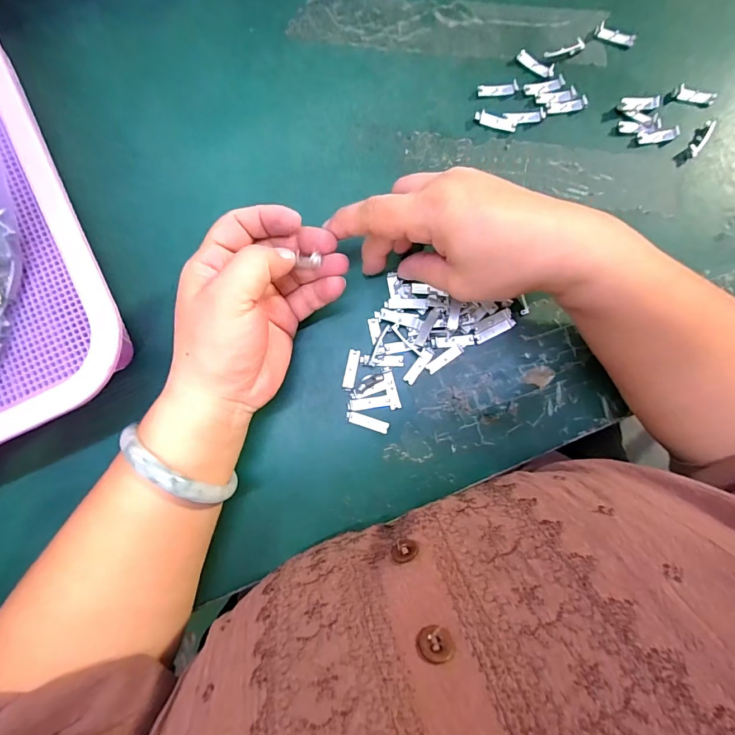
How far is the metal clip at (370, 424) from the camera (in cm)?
27.8
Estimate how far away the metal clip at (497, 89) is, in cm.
30.0
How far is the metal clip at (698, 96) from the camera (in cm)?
29.9
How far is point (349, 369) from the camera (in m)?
0.278
